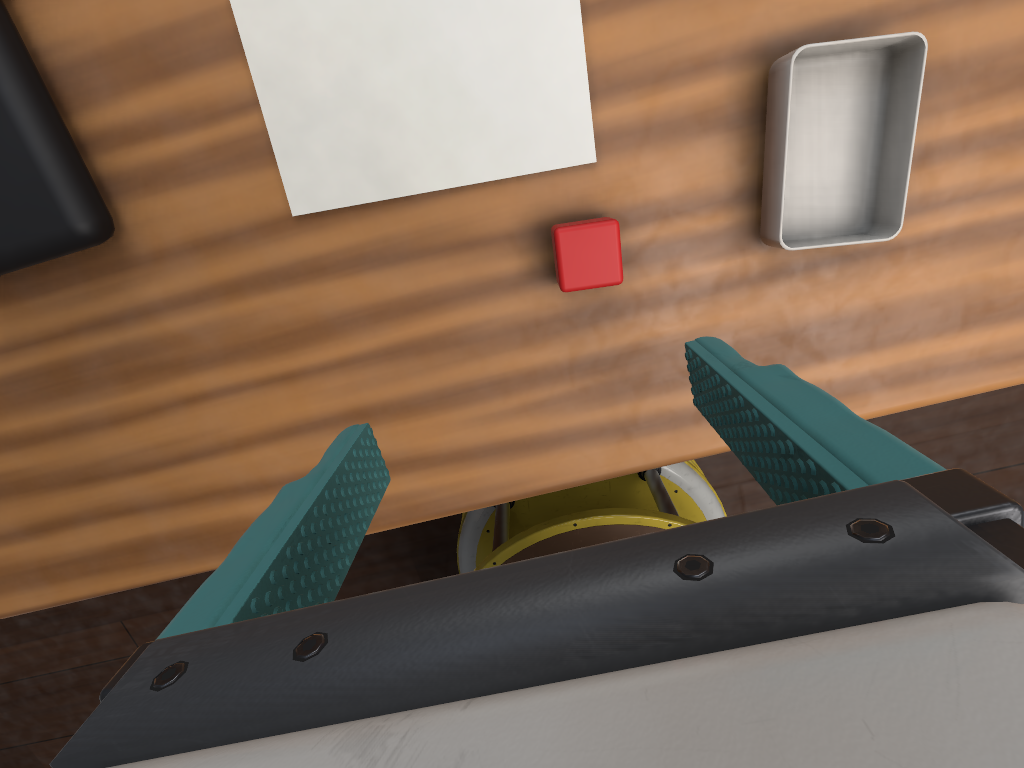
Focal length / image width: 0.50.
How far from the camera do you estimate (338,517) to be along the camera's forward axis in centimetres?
14.8

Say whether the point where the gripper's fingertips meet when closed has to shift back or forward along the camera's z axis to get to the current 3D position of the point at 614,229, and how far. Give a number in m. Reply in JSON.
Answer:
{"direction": "forward", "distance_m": 0.164}

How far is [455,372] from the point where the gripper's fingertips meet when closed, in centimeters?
24.6

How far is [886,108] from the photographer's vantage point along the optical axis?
351mm

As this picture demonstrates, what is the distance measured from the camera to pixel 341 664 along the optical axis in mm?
65

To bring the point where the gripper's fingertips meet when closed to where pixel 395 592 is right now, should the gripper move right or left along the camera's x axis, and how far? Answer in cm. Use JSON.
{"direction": "left", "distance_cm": 2.3}

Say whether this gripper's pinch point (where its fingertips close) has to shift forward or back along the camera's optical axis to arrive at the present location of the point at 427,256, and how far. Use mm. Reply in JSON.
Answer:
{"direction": "forward", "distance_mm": 209}

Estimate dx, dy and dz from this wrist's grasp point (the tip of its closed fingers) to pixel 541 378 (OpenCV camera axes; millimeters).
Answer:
(17, -15, 240)

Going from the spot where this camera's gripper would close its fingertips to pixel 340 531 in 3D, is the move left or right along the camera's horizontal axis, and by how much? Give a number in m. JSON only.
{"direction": "left", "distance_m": 0.054}

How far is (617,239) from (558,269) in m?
0.043

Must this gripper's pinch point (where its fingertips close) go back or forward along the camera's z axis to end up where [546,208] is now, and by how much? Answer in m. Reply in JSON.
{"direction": "forward", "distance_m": 0.196}

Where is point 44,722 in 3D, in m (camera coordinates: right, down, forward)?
(-1.417, 1.026, 1.608)

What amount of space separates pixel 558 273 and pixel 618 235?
4.6 cm

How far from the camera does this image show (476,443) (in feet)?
1.463

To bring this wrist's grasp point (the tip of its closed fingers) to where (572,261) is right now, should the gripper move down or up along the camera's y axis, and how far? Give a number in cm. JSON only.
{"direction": "up", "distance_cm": 9.3}

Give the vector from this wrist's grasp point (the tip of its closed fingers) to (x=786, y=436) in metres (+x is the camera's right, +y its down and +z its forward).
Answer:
(0.049, 0.000, -0.078)

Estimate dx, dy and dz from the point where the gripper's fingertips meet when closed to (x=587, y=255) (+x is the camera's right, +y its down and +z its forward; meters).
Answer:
(0.044, -0.097, 0.170)

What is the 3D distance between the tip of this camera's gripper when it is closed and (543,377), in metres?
0.241

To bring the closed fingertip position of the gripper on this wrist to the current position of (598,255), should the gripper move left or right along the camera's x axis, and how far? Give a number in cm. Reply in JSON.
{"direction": "right", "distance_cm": 5.2}

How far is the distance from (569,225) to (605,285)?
4.7 cm
